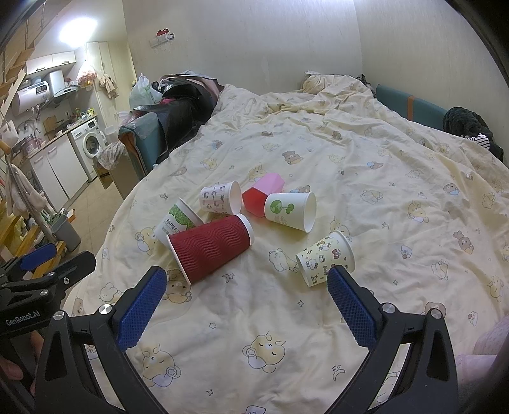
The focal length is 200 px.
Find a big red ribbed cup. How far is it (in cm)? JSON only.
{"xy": [202, 249], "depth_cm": 27.9}
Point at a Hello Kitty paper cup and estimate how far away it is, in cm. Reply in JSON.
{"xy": [333, 250], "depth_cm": 24.4}
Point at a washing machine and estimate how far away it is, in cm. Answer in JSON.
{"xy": [89, 138], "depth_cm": 195.6}
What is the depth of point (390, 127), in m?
0.606
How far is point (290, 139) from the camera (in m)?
0.667
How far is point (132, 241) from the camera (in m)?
0.355
